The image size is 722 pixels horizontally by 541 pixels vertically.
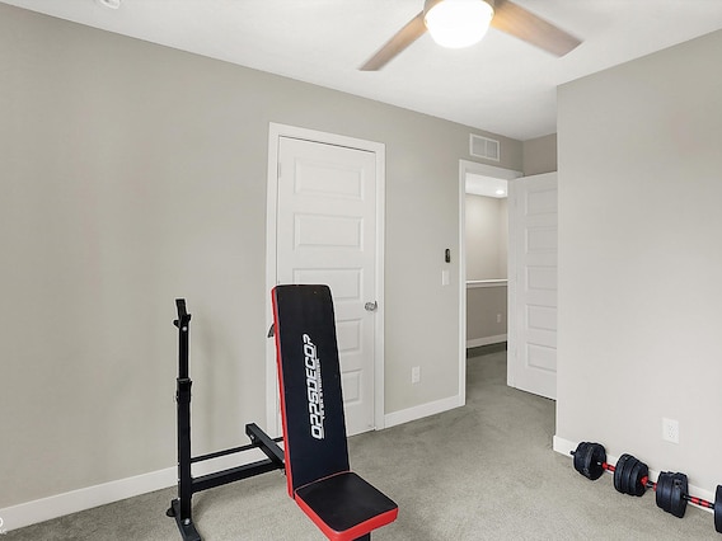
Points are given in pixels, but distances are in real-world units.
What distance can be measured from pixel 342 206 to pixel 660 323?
85.1 inches

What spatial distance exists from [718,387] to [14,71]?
3979mm

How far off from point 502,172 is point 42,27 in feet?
11.9

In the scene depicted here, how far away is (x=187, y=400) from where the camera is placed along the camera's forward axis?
2.32m

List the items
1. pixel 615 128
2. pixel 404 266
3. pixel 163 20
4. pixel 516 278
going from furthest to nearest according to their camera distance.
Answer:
pixel 516 278, pixel 404 266, pixel 615 128, pixel 163 20

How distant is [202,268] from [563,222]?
2.42 m

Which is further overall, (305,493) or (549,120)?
(549,120)

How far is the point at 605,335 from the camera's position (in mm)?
2898

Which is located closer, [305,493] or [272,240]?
[305,493]

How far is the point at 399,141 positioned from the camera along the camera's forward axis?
11.9 ft

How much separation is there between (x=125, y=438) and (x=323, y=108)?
242cm

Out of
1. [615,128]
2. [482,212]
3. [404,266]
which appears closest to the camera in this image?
[615,128]

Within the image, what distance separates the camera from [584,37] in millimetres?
2493

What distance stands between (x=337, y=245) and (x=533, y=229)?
2.12m

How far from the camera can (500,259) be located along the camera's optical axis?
24.5ft

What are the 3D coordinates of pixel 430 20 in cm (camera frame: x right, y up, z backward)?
(28, 99, -181)

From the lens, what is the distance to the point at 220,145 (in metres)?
2.84

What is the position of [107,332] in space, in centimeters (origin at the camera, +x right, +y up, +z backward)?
(-138, -34, -252)

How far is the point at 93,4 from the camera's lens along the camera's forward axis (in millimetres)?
2266

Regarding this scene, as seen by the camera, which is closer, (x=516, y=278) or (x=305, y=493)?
(x=305, y=493)

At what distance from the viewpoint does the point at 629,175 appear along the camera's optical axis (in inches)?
109

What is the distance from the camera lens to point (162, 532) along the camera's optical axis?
225cm

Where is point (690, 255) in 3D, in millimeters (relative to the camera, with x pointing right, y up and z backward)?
(1848, 82, -2505)
